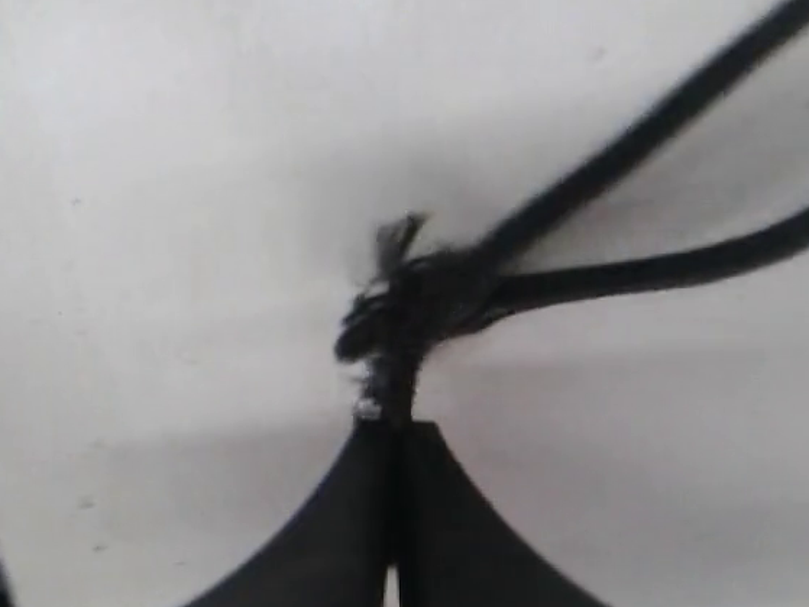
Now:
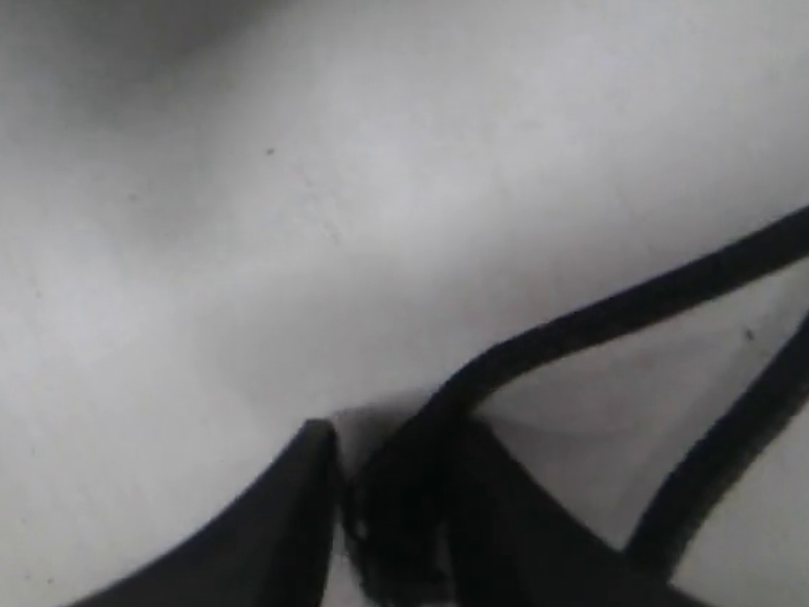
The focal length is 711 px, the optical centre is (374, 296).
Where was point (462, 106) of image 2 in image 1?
out of view
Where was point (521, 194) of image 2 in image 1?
out of view
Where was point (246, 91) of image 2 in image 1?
out of view
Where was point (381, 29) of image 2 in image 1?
out of view
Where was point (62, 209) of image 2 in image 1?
out of view
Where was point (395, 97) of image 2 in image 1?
out of view
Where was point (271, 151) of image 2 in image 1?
out of view
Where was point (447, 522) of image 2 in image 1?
on the gripper
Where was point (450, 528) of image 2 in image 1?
on the gripper
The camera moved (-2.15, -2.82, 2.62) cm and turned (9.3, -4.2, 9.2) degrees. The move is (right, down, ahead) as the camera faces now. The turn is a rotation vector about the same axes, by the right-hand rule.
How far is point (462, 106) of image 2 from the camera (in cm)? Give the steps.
In image 1: out of view, so can't triangulate
Depth ≈ 11.0 cm
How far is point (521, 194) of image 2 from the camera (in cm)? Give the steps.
In image 1: out of view, so can't triangulate
Depth ≈ 11.0 cm
